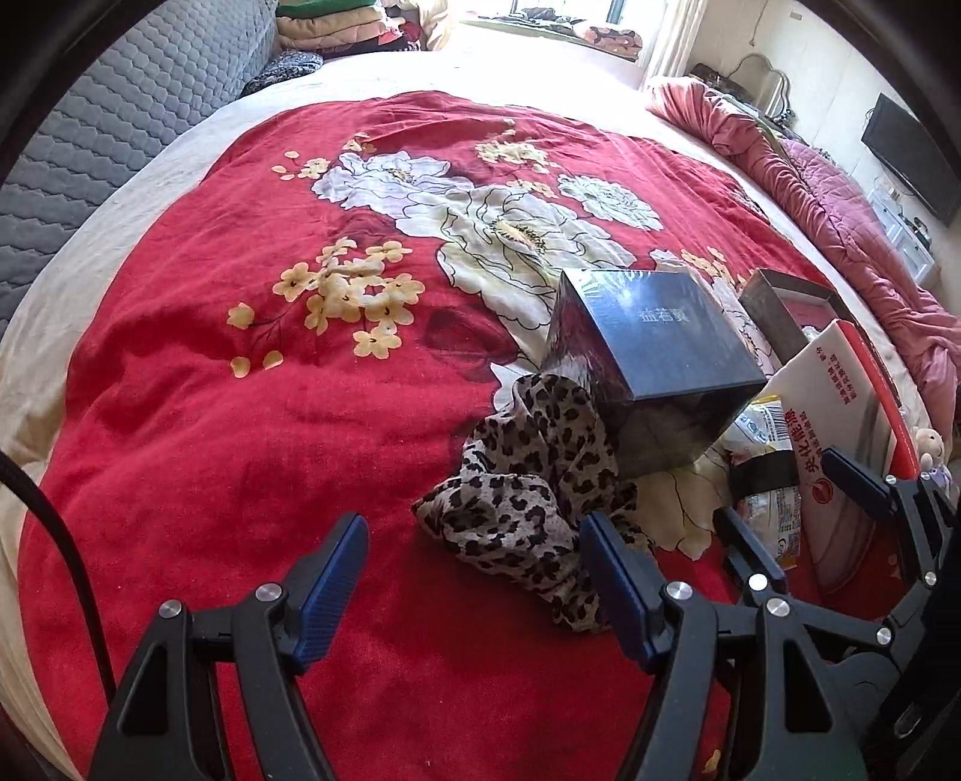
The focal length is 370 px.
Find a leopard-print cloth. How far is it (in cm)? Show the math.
Pixel: (529, 498)
Edges: (502, 576), (612, 438)
Apparent size = √((612 − 502)² + (576 − 438)²) = 176 px
Physical size ≈ 6.3 cm
Distance from the camera = focal length × physical size ÷ apparent size = 370 × 6.3 ÷ 176 = 13.2 cm
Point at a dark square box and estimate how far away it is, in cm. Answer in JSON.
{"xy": [649, 360], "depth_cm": 11.9}
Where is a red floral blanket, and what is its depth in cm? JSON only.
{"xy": [239, 420], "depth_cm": 14.2}
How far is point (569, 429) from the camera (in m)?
0.14
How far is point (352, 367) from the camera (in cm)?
17.1
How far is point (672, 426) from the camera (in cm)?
13.0
